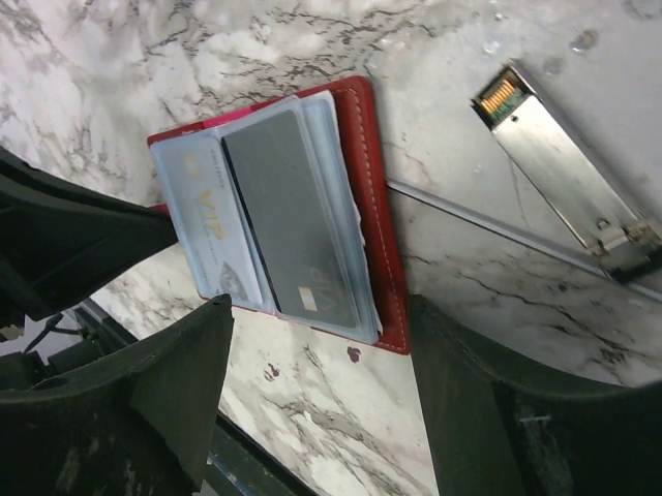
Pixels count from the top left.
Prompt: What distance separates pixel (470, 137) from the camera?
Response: 11.5 cm

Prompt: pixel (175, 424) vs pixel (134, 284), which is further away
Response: pixel (134, 284)

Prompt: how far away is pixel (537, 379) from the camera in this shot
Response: 7.2 cm

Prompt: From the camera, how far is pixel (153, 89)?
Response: 22.1 cm

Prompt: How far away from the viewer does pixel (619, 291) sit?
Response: 10.3 cm

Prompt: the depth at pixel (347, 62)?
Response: 13.3 cm

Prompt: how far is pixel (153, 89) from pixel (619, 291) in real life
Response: 23.1 cm

